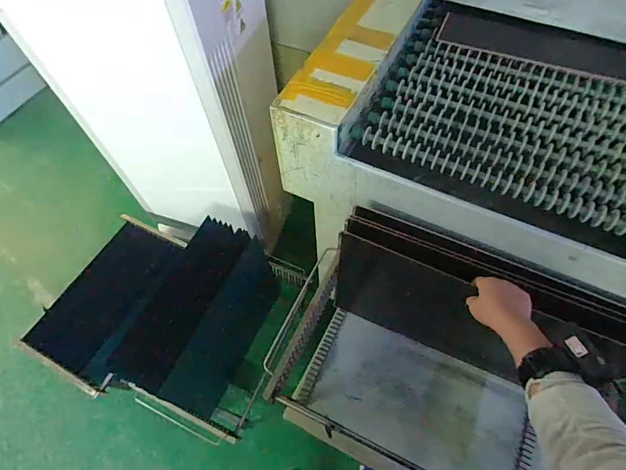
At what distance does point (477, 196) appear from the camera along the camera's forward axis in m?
0.723

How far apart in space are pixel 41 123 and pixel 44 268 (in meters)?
1.071

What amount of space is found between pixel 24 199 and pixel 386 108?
2.089m

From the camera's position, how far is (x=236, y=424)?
1.380 metres

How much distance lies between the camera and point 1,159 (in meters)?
2.184

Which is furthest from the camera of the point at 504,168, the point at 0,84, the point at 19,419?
the point at 0,84

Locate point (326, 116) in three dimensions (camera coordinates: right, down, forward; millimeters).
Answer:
(25, -220, 696)

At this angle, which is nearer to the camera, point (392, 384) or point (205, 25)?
point (205, 25)

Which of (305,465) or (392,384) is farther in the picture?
(305,465)

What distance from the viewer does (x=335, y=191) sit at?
0.843 m

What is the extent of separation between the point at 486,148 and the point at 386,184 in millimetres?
218

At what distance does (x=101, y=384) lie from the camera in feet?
4.400

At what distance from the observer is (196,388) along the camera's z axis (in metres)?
1.394

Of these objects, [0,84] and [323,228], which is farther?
[0,84]

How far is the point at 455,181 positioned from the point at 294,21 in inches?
30.27

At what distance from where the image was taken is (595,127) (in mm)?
768

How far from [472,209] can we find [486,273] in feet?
0.399

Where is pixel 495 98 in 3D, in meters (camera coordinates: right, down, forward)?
(0.400, -0.300, 0.825)

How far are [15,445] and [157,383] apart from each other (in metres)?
0.587

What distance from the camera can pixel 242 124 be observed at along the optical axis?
44.13 inches

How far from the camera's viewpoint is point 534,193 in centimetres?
67.6

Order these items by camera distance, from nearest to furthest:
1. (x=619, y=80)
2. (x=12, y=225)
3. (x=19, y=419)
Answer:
1. (x=619, y=80)
2. (x=19, y=419)
3. (x=12, y=225)

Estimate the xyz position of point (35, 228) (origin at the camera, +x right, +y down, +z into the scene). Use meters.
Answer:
(-1.406, -0.034, 1.909)
